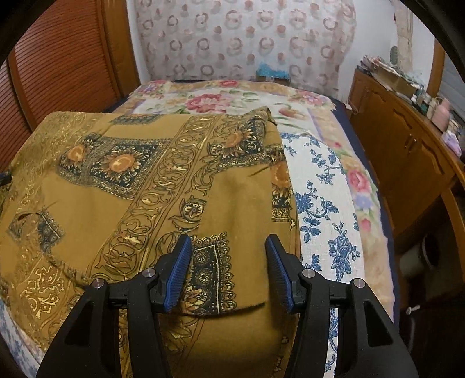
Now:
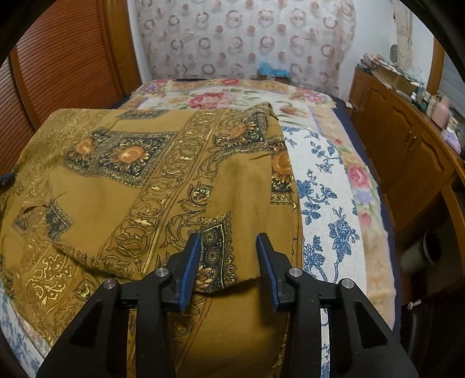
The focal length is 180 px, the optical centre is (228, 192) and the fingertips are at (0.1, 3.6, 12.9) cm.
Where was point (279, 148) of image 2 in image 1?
[278, 158]
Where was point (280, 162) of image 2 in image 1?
[278, 174]
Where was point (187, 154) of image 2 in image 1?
[180, 163]
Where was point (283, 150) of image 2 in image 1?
[281, 161]
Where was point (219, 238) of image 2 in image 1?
[212, 259]
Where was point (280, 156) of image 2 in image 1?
[278, 167]
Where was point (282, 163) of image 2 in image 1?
[281, 176]
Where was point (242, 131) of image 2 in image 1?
[238, 139]
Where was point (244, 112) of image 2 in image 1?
[241, 118]
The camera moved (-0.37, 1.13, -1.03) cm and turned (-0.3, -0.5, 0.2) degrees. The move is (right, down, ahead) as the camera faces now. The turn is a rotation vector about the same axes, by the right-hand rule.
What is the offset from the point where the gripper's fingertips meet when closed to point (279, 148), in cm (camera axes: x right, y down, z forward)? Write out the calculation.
Match in image 1: (278, 158)
Lens distortion: small
With the camera's turn undone = (278, 158) rotated by (0.3, 0.5, -0.2) degrees = (280, 157)
Parallax in y = 157 − 148 = 9 px, too small to triangulate
Depth by eye ≈ 17.5 cm
Right of the camera ≈ 5.3 cm
Down from the camera ≈ -4.6 cm
From the fingertips = (right, down, depth) − fingertips = (5.3, -4.6, 17.5) − (0.1, 3.6, 12.9) = (5.2, -8.2, 4.6) cm
If I closed now, would that point be between the fingertips? no
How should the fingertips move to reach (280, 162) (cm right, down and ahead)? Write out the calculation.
Match in image 1: (278, 174)
Lens distortion: small
With the camera's turn undone = (278, 174) rotated by (0.3, 0.5, -0.2) degrees = (280, 173)
Parallax in y = 173 − 162 = 11 px
Pixels from centre = 173 − 192 = -19 px
Depth = (focal length × move down − pixels from centre × move ahead) ÷ parallax = (180 × 1.13 − (-19) × (-1.03)) ÷ 11 = (203.4 − 19.57) ÷ 11 = 183.83 ÷ 11 = 16.7 cm
Right of the camera ≈ 5.0 cm
Down from the camera ≈ -2.9 cm
From the fingertips = (right, down, depth) − fingertips = (5.0, -2.9, 16.7) − (0.1, 3.6, 12.9) = (4.9, -6.5, 3.8) cm
If I closed now, would that point be between the fingertips? no
